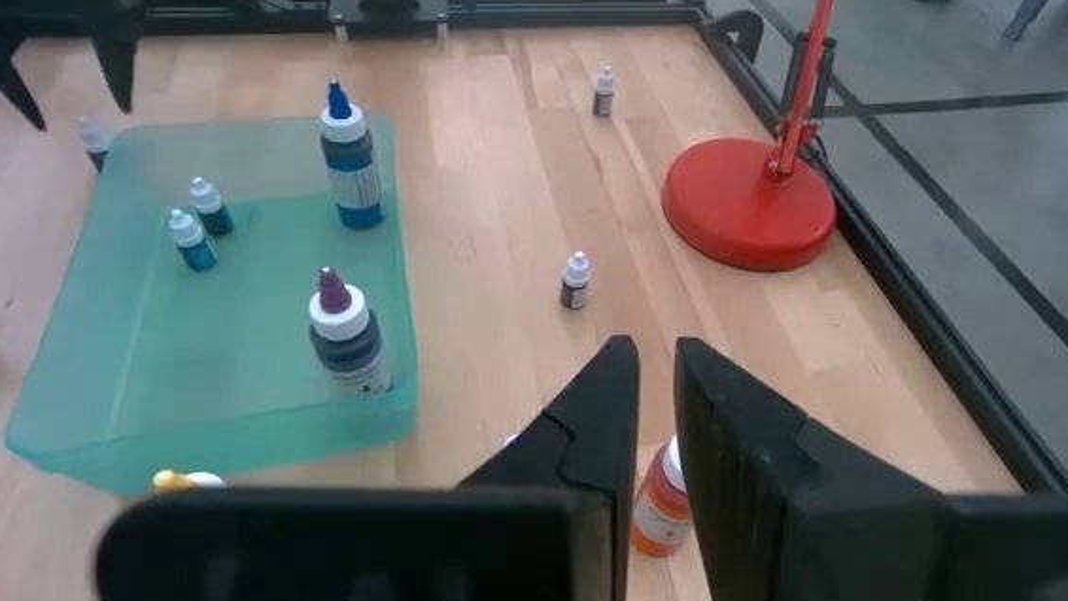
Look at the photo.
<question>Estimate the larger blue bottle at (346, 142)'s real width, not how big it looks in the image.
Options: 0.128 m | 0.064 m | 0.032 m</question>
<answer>0.032 m</answer>
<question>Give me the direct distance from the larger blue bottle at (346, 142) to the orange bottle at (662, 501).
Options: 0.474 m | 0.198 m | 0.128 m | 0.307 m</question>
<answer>0.307 m</answer>
